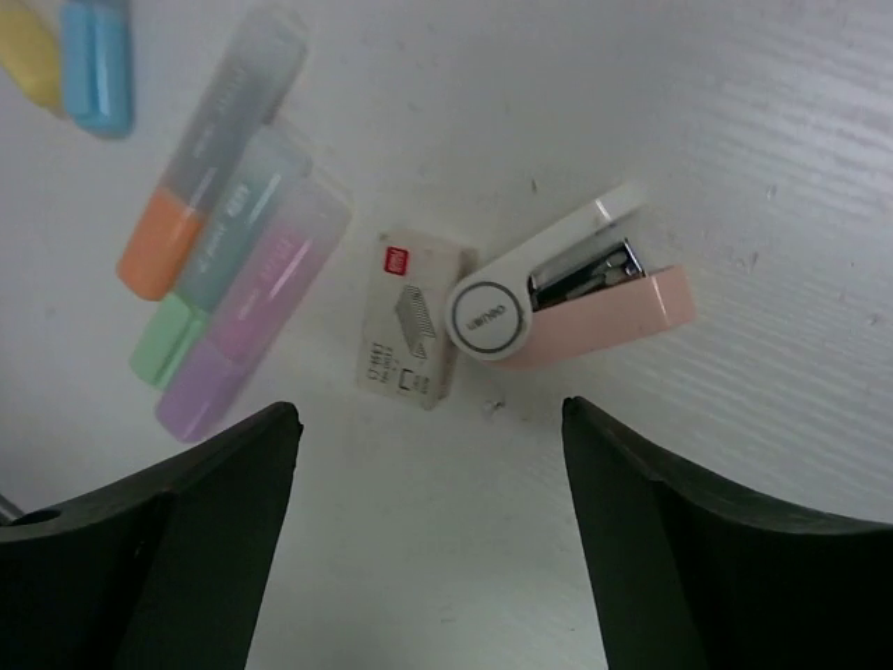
1. how far forward along the approach axis is the white eraser near (408,352) relative to the finger tips
[A] 0.2 in
[B] 0.3 in
[C] 0.7 in
[D] 1.3 in
[D]
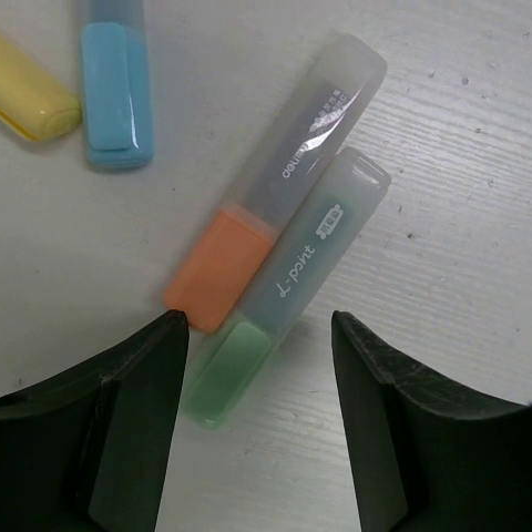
2. how far forward along the approach axis is the orange highlighter near (276,180) relative to the finger tips
[A] 1.6 in
[B] 2.4 in
[C] 3.6 in
[D] 5.4 in
[A]
